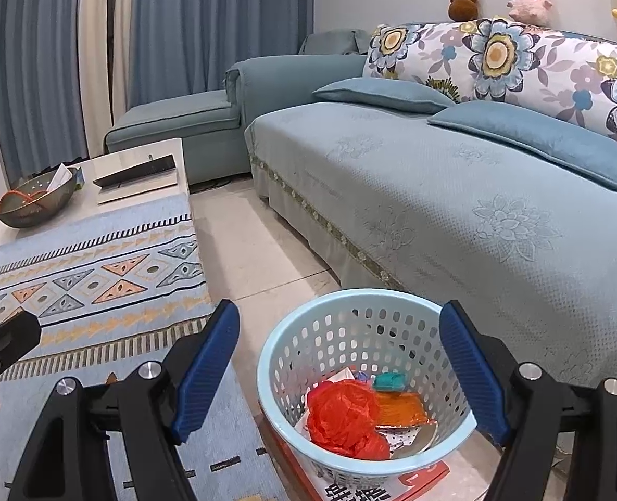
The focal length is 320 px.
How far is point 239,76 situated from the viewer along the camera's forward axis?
1346mm

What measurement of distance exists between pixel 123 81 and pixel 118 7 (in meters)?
0.63

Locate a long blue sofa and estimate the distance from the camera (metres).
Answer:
[448,180], 0.557 metres

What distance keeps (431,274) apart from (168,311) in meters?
0.43

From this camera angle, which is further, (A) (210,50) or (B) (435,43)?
(A) (210,50)

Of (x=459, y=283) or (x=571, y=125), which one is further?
(x=571, y=125)

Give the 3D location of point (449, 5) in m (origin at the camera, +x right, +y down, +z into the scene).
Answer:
(0.662, -1.200, 1.120)

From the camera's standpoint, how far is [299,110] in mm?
1199

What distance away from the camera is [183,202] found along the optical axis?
1.959ft

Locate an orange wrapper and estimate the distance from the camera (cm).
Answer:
(398, 409), 41.9 cm

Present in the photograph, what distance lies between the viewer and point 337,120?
97.7 cm

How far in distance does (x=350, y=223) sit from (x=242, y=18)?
2.27m

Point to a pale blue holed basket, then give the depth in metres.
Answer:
[343,305], 0.455 metres

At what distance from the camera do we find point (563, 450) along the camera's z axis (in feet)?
0.99

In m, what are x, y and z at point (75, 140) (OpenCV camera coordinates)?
(-1.870, -0.799, 1.925)

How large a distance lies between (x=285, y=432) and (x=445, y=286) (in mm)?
376

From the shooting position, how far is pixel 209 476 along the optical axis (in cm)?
19.1

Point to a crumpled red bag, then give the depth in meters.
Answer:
(343, 414), 0.336 meters

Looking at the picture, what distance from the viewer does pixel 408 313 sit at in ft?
1.44

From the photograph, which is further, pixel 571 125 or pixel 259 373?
pixel 571 125

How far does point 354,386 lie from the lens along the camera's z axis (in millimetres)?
344
